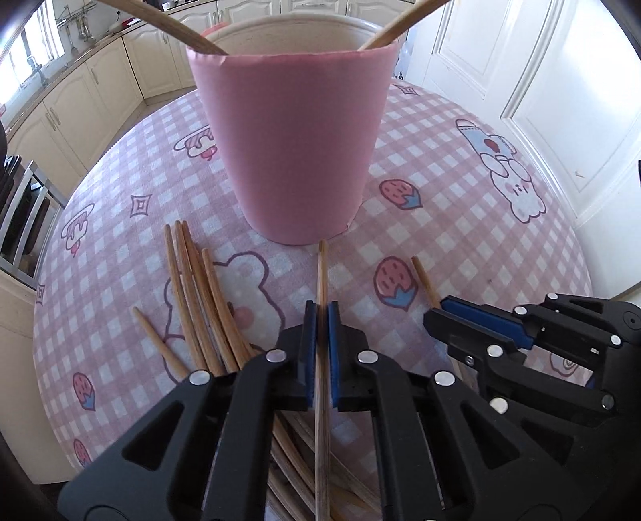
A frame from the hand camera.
Which is farther from the spot the photo was taken from, the spot at 152,250 or the spot at 511,332? -> The spot at 152,250 is farther.
Which is farther from the spot the photo was taken from, the spot at 352,404 or the spot at 136,109? -> The spot at 136,109 is farther.
Which is farther from the spot the photo was taken from, the spot at 335,135 or the spot at 396,144? -> The spot at 396,144 is farther.
Could you check if the spot at 254,347 is closer to the camera than 0.19 metres? Return a boolean. -> true
